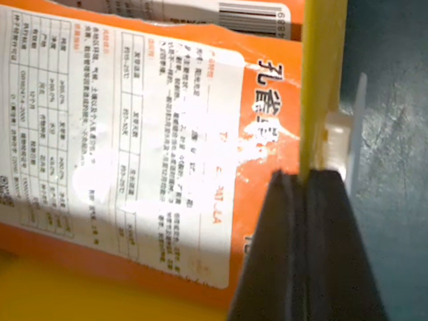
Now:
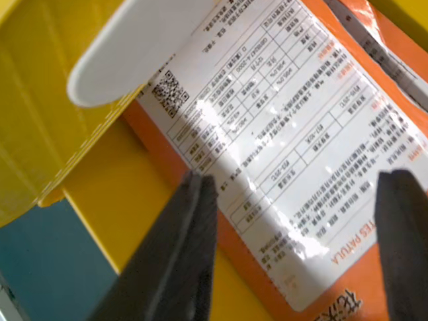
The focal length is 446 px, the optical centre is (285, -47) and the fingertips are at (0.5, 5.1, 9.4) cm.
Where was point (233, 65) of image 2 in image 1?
[16, 118]
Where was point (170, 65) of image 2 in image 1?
out of view
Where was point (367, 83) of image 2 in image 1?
[131, 38]
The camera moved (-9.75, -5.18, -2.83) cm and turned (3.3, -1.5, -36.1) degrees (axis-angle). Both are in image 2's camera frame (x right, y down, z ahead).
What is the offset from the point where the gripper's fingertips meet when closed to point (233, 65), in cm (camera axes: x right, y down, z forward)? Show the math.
Same point in image 1: (16, 118)
Lens distortion: small
With the camera's turn undone = (16, 118) rotated by (-3.3, 1.5, 36.1) degrees = (-24, -45)
Disparity in x = -24 − 233 = -257 px
Pixels from centre = -24 − 285 = -309 px
Depth = (focal length × move right − pixels from centre × move ahead) / disparity = (446 × (-9.75) − (-309) × (-2.83)) / (-257) = (-4348.5 − 874.47) / (-257) = -5222.97 / (-257) = 20.3 cm
Right of the camera ≈ -2.4 cm
Down from the camera ≈ 4.8 cm
Offset = (right, down, depth) − fingertips = (-2.4, 4.8, 20.3) − (0.5, 5.1, 9.4) = (-2.9, -0.3, 10.9) cm
Between the fingers? no
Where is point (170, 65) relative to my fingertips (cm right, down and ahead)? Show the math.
Same point in image 1: out of view, so can't triangulate
Estimated depth ≈ 21.9 cm
Right of the camera ≈ -5.7 cm
Down from the camera ≈ 5.2 cm
Offset = (right, down, depth) − fingertips = (-5.7, 5.2, 21.9) − (0.5, 5.1, 9.4) = (-6.2, 0.1, 12.5) cm
Between the fingers? no
